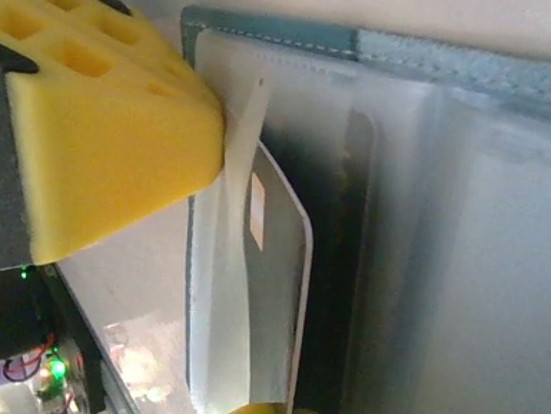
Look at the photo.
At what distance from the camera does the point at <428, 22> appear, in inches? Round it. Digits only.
3
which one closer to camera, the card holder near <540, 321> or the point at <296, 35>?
card holder near <540, 321>
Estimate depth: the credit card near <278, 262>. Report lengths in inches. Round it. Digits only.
4
